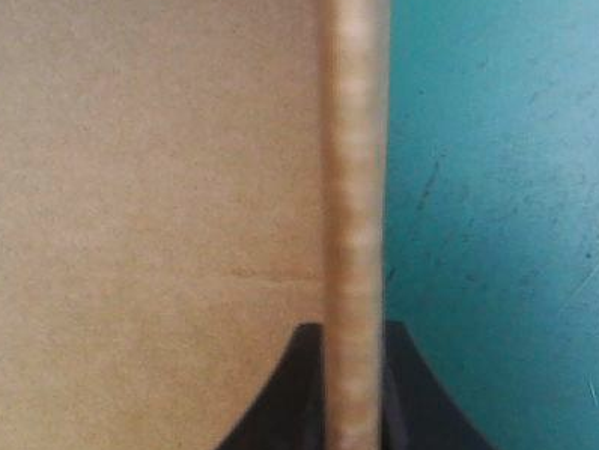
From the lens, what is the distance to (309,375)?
10.0 cm

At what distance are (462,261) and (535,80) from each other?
0.095 m

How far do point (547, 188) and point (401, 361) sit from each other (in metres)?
0.256

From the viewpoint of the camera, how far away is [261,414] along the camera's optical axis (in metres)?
0.092

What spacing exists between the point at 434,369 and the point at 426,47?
162mm

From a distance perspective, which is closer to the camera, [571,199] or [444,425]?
[444,425]

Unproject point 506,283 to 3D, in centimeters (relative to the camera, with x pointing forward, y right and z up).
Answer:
(33.7, 9.4, -2.7)

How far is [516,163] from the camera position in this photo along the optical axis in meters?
0.346

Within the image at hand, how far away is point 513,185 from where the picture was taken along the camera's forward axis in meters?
0.345

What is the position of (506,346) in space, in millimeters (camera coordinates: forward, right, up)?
(331, 92, -54)

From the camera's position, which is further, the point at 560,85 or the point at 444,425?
the point at 560,85

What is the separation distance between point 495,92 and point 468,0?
0.176 feet

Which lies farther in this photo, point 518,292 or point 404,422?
point 518,292

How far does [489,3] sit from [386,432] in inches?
12.76

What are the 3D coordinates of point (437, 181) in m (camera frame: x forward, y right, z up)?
(0.360, 0.067, 0.021)

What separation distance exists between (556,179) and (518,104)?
4.2cm

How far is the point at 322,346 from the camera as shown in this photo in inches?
4.18

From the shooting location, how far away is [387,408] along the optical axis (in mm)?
91

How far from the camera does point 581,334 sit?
320 millimetres

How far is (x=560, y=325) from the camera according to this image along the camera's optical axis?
0.324m

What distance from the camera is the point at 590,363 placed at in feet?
1.039
